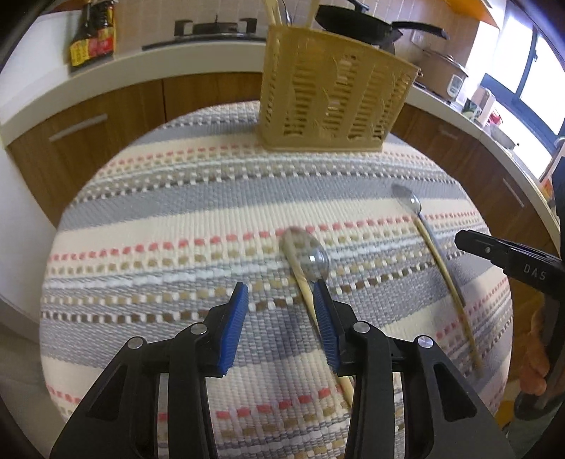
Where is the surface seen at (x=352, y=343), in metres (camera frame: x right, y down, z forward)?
(0.027, 0.042, 0.073)

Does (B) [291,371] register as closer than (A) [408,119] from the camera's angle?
Yes

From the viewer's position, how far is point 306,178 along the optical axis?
0.217m

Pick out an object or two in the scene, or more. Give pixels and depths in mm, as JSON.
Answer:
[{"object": "pale wooden chopstick", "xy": [304, 282], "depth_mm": 151}, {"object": "tan slotted plastic utensil basket", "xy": [332, 99], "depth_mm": 193}, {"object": "shiny metal spoon", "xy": [311, 256], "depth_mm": 165}, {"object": "striped woven cloth", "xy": [177, 219], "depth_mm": 166}]

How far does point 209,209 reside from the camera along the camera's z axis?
177 millimetres

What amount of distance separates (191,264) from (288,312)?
0.077 metres

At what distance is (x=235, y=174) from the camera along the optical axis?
20.5 cm

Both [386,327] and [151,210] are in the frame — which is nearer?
[386,327]

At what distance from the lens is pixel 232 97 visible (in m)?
0.308

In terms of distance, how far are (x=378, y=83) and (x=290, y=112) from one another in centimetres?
10.9

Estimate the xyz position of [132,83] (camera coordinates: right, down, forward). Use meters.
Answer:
(-0.224, -0.226, 0.206)

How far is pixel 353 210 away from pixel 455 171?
2.918 ft

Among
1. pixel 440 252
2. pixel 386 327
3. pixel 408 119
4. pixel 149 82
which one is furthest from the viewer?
pixel 408 119

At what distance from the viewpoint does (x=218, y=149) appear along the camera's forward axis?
0.225 m

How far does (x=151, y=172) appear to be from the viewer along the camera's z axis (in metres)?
0.193

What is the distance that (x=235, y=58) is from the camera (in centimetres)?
23.8

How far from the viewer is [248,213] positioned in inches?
7.13

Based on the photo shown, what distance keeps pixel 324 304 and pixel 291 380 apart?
6.2 centimetres
